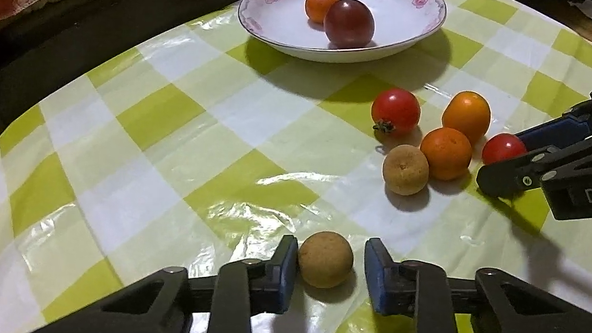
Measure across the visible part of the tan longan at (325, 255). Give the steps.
Real span ≈ 2.5 cm
Opposite edges: (324, 231), (328, 289)
Span in pixels = √((328 − 324)² + (289 − 231)²) = 58 px
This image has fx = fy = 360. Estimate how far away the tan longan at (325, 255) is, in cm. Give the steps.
Distance = focal length × real span / span in pixels = 360 × 2.5 / 58 = 15.5 cm
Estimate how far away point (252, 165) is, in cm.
20.4
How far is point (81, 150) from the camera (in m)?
0.21
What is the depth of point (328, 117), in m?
0.23
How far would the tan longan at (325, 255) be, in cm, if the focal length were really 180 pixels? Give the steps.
Distance = focal length × real span / span in pixels = 180 × 2.5 / 58 = 7.8 cm
